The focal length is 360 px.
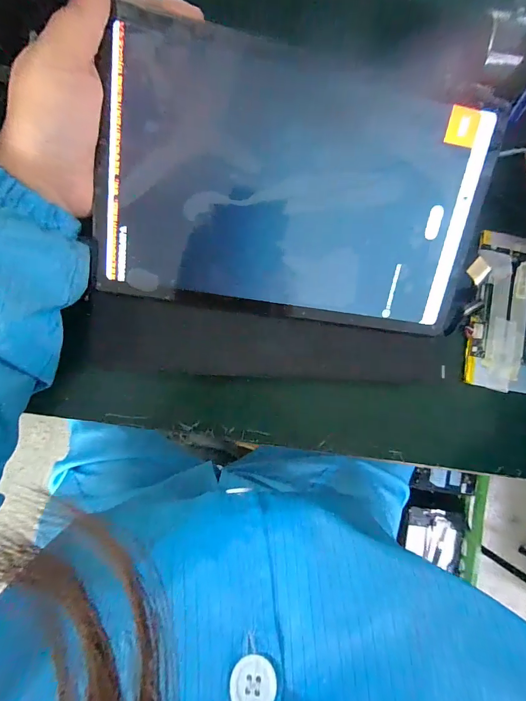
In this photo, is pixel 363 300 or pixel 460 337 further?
pixel 460 337

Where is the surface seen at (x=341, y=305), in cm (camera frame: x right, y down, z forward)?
(5.6, -3.2, 25.1)

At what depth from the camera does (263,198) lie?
0.729 ft

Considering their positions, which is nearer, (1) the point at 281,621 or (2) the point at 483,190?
(1) the point at 281,621

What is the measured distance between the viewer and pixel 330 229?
0.769 ft

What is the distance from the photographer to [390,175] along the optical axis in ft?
0.721

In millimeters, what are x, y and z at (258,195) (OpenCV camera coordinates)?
(-2, -98, 221)

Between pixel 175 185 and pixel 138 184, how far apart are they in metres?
0.021

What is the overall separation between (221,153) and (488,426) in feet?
0.954

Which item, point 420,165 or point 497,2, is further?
point 497,2

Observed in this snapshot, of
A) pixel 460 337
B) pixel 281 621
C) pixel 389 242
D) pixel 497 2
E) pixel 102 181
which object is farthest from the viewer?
pixel 497 2

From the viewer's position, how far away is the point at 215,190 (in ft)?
0.703

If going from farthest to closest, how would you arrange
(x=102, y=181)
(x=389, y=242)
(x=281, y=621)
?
(x=389, y=242) → (x=102, y=181) → (x=281, y=621)

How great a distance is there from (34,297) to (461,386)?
0.304 meters

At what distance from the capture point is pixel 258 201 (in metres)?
0.223

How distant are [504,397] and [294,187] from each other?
0.240 meters

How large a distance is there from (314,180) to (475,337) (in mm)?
181

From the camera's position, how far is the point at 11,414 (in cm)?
22.4

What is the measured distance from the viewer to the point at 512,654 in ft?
0.531

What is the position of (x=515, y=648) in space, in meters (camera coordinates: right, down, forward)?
(0.115, 0.135, 0.163)

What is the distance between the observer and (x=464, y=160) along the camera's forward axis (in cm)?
21.8

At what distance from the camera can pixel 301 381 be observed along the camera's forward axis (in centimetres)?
28.1

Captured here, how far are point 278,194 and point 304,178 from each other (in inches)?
0.73
